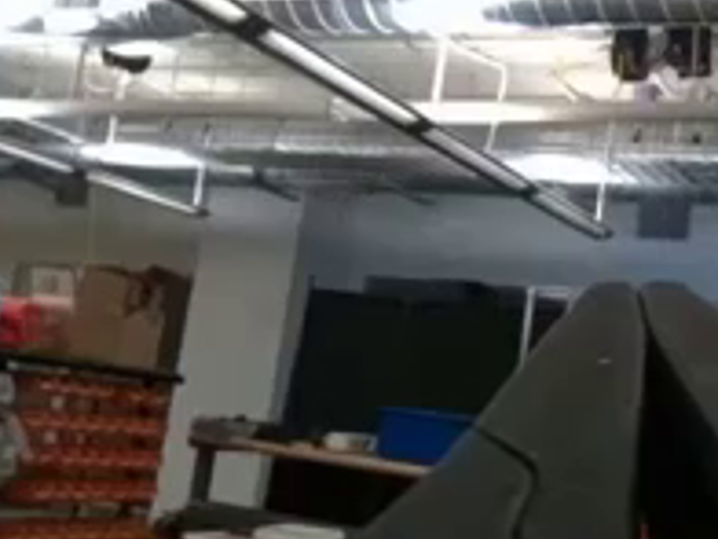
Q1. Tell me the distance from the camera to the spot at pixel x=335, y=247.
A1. roughly 6.23 m

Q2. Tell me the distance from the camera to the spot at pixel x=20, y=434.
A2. roughly 4.93 m

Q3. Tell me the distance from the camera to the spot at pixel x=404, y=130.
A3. roughly 5.69 m

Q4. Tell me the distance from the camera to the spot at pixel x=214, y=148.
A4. roughly 6.18 m

